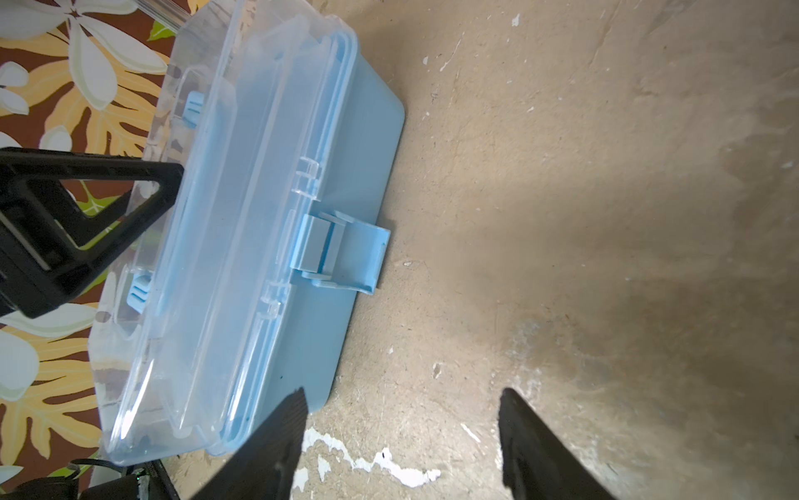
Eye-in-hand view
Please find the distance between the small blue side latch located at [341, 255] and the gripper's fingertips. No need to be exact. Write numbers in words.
eleven centimetres
